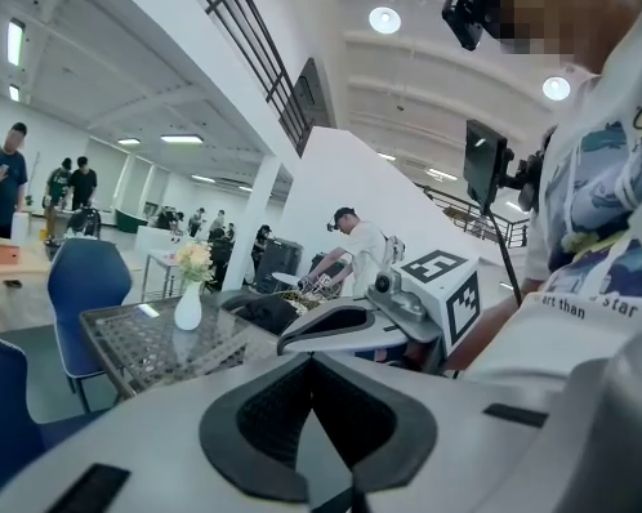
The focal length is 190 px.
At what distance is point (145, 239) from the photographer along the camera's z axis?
370.3cm

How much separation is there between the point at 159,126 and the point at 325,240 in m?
4.33

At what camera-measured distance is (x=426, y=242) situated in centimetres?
358.9

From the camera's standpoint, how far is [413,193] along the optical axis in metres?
3.62

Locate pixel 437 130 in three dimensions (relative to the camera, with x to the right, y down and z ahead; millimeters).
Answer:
(3550, -3772, 4874)

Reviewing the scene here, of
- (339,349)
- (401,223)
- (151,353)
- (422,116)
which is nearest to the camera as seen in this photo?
(339,349)

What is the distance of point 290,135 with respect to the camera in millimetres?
3504

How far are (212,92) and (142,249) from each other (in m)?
4.15

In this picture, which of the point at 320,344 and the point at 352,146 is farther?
the point at 352,146

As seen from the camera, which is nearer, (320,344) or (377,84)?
(320,344)

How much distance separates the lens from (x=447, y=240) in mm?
3598

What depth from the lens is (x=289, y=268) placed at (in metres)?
3.18

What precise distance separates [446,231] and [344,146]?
8.852ft

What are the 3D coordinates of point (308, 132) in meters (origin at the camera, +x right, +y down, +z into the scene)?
(-0.248, -2.860, 4.042)

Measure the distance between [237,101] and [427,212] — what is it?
11.993 ft

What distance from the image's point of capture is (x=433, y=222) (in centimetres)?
360.2

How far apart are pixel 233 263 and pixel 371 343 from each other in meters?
3.25

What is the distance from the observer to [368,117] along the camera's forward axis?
5.43 m

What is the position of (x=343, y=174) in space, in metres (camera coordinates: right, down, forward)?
(0.459, -1.627, 3.716)

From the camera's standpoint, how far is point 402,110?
4.51 m

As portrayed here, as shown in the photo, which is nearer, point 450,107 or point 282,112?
point 282,112

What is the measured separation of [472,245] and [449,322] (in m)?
4.74

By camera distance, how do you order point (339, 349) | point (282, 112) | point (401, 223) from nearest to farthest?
point (339, 349)
point (282, 112)
point (401, 223)
